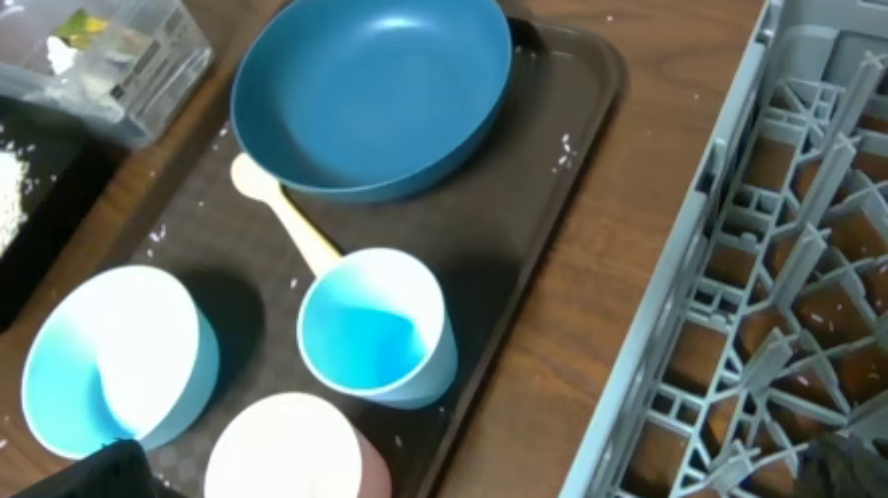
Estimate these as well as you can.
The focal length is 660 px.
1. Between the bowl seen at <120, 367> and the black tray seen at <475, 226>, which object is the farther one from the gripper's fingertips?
the bowl
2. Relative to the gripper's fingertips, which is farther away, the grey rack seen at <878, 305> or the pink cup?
the grey rack
